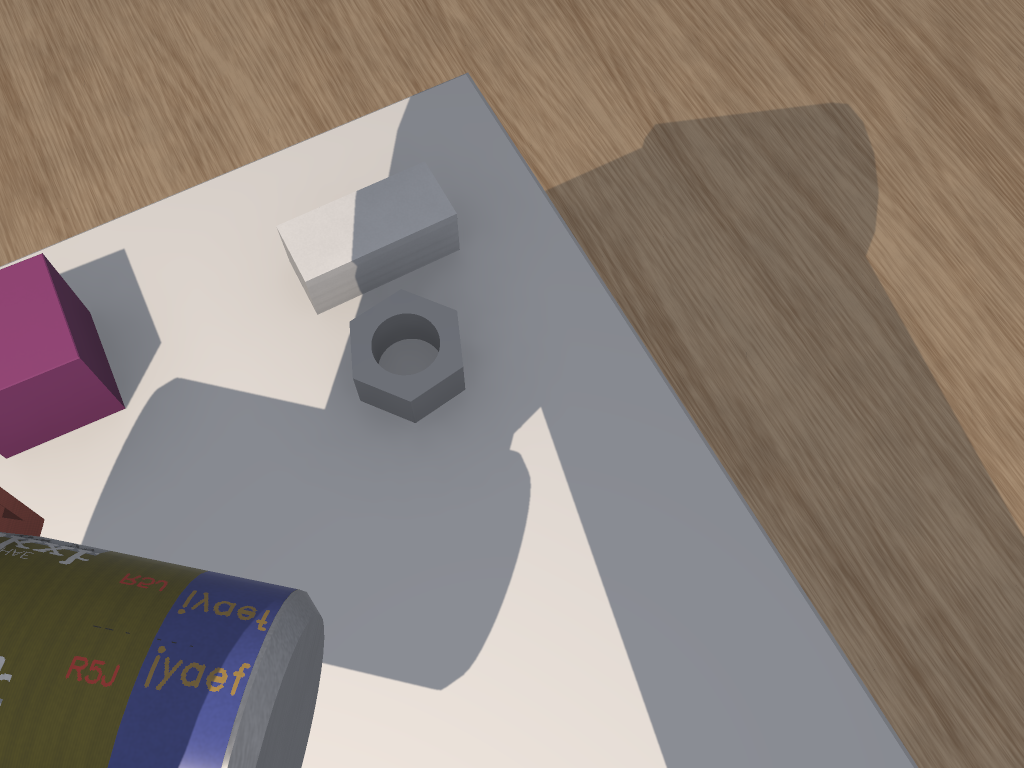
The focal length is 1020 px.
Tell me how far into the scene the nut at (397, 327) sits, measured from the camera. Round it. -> About 0.37 m.
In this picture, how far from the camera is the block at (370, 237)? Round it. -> About 0.37 m.
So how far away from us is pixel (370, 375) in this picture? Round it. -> About 0.35 m.
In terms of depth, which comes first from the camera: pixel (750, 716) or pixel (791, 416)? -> Pixel (750, 716).
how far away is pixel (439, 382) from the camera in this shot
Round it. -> About 0.35 m.
